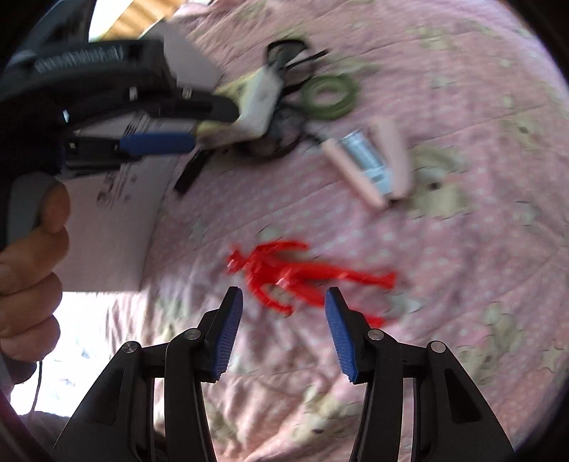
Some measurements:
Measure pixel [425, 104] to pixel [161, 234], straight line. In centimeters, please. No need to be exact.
It comes to 28cm.
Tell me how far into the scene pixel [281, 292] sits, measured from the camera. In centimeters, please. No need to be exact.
It's 15cm away.
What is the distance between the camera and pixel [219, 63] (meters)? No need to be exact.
0.23m, roughly.
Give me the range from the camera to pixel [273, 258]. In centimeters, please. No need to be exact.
I'd estimate 15cm.
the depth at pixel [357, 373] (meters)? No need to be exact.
0.06m or so.
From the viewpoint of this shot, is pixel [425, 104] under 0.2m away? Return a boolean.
true
